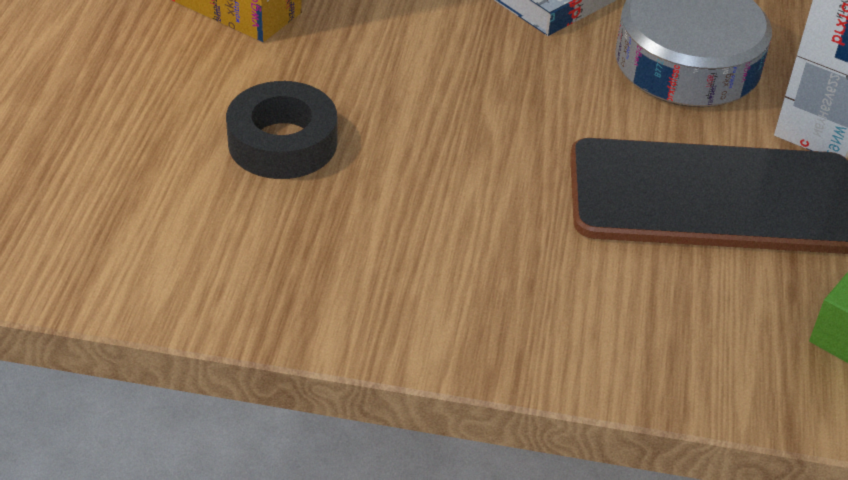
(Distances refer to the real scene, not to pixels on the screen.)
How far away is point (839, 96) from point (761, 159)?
0.051 metres

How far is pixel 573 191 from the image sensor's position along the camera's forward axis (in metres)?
0.713

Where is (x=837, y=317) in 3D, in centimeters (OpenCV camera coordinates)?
(19.0, 3.6, 63.4)

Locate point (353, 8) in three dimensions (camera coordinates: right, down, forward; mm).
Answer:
(-42, -140, 831)

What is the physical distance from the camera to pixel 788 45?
822mm

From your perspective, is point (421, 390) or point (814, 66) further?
point (814, 66)

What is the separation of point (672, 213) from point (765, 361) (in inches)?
3.80

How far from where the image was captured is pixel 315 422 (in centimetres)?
169.4

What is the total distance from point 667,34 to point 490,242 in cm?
17.0

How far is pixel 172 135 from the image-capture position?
74.1cm

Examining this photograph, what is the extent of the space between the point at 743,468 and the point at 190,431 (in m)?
1.148

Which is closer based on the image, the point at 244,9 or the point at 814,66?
the point at 814,66

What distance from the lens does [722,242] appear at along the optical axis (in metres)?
0.694

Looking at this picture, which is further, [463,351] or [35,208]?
[35,208]

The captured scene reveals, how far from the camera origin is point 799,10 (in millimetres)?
849

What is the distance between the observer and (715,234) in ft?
2.273

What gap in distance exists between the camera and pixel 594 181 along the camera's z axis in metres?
0.717
